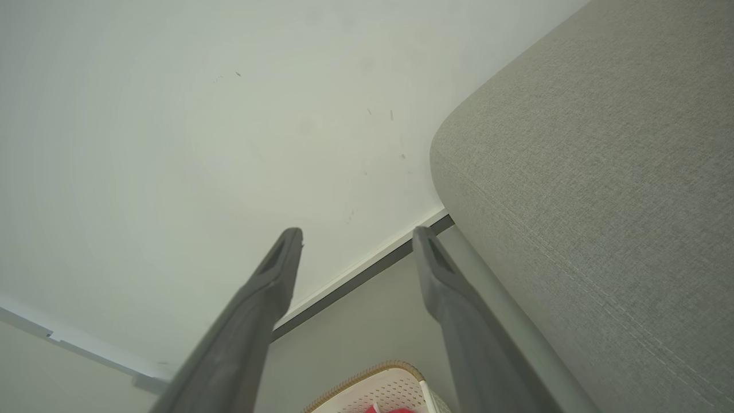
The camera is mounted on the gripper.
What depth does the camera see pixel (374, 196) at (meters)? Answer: About 0.668 meters.
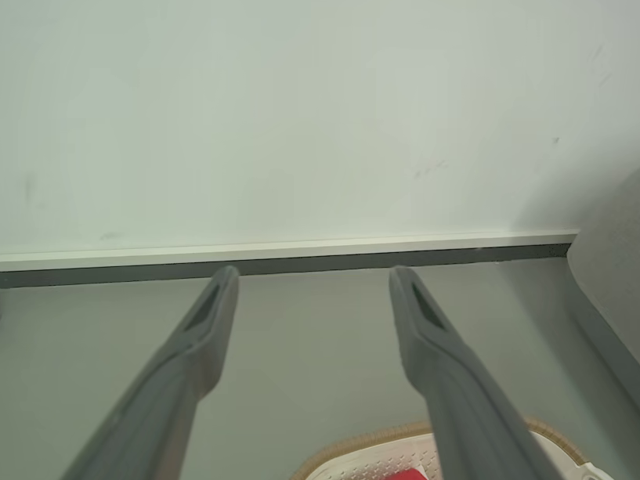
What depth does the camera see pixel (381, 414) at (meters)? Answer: About 0.488 meters.
